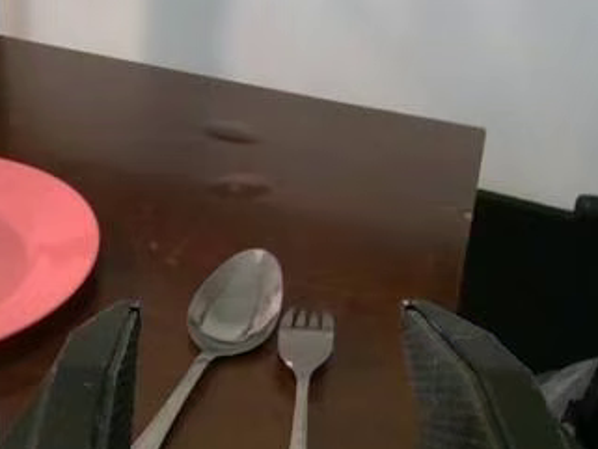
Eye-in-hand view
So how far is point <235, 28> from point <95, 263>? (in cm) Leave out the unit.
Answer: 62.4
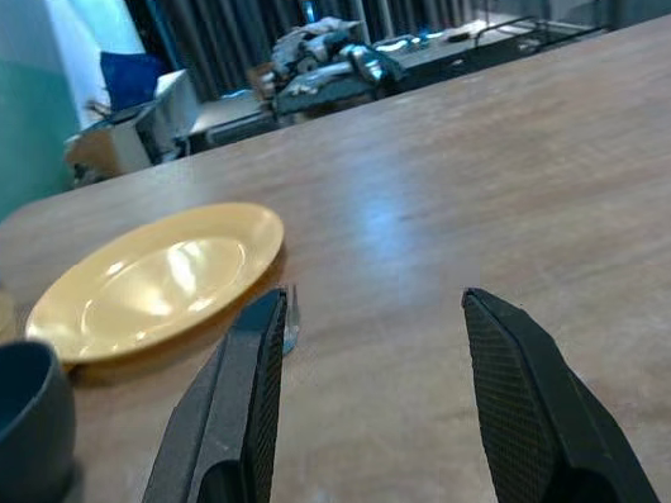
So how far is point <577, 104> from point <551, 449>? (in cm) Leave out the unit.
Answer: 51.4
